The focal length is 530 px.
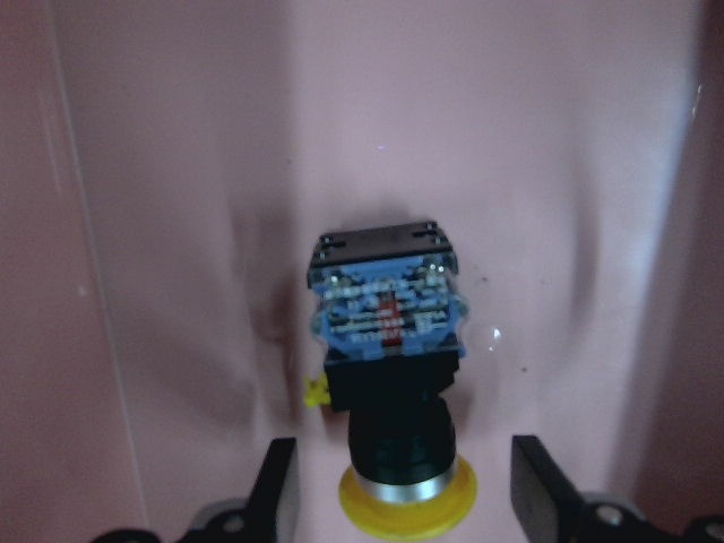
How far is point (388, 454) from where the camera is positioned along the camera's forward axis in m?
0.132

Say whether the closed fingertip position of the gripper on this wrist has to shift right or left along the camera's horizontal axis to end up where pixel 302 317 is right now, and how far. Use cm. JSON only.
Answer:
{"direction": "left", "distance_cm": 3.0}

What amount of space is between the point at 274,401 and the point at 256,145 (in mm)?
76

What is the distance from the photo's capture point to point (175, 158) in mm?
134

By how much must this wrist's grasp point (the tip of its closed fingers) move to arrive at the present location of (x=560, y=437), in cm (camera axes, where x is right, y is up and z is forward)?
(5.1, 0.5, 0.8)

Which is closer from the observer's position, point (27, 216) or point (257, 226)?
point (27, 216)

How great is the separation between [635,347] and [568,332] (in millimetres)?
21

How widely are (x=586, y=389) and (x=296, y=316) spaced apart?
3.61 inches

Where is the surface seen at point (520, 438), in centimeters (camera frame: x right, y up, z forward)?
(4.4, -4.6, 14.7)

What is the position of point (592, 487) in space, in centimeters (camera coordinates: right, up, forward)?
(5.3, -5.0, 12.2)

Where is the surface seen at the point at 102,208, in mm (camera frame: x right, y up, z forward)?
(-69, 17, 138)

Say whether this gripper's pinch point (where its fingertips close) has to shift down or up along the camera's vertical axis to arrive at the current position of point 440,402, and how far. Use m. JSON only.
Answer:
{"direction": "up", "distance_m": 0.024}

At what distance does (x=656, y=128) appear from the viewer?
13.4 cm

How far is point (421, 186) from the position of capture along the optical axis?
13.9 cm

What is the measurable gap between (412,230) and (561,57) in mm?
55

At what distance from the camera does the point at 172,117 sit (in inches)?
5.13

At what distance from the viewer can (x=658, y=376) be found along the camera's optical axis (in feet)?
0.525

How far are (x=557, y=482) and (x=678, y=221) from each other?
0.077 metres

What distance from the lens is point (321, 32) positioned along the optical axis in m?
0.125

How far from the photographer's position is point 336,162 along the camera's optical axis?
0.136 metres

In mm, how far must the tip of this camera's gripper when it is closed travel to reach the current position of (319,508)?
37

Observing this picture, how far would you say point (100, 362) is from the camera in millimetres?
148

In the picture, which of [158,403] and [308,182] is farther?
[158,403]

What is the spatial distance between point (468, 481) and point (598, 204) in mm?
84

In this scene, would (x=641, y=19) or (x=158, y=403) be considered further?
(x=158, y=403)
